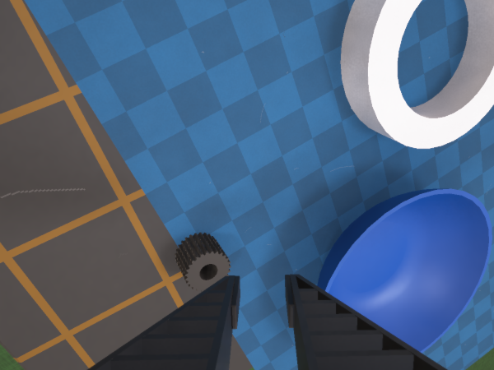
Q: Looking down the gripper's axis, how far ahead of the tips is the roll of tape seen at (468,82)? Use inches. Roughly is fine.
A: 5 in
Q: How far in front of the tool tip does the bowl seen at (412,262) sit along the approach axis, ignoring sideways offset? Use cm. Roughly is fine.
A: 16 cm
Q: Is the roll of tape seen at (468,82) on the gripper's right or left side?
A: Right
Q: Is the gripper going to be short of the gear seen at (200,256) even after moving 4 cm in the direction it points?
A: Yes
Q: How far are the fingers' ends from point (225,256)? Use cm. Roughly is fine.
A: 7 cm
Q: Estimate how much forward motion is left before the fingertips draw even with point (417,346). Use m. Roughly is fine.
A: 0.14 m
